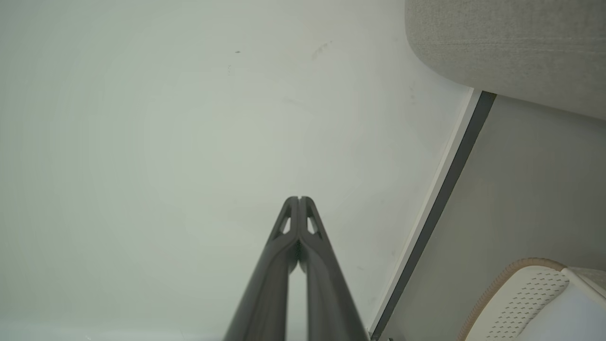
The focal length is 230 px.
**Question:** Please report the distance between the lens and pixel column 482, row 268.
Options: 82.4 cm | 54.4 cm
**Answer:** 54.4 cm

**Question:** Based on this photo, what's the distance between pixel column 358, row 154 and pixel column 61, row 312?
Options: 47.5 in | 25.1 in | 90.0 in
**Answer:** 47.5 in

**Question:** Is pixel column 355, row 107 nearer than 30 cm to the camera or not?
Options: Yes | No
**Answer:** No

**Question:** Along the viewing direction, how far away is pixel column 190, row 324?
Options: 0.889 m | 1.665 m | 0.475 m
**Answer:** 0.889 m

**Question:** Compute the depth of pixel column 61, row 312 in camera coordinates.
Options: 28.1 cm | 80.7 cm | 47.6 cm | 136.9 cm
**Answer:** 80.7 cm

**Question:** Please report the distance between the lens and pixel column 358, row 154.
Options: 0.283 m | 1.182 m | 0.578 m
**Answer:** 0.578 m

